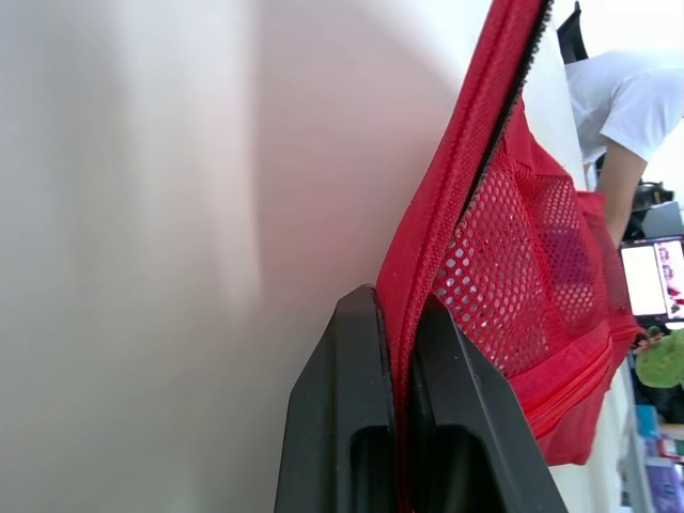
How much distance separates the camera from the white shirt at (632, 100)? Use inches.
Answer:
It's about 34.4 in away.
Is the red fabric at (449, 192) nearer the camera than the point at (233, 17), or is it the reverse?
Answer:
The nearer one is the red fabric at (449, 192).
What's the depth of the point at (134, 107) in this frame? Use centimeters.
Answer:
Somewhere near 6.9 cm.
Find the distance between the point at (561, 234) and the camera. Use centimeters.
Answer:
It's 20.1 cm away.
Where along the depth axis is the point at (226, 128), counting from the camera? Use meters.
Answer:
Estimated at 0.083 m.
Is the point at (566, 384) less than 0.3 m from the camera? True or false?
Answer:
True
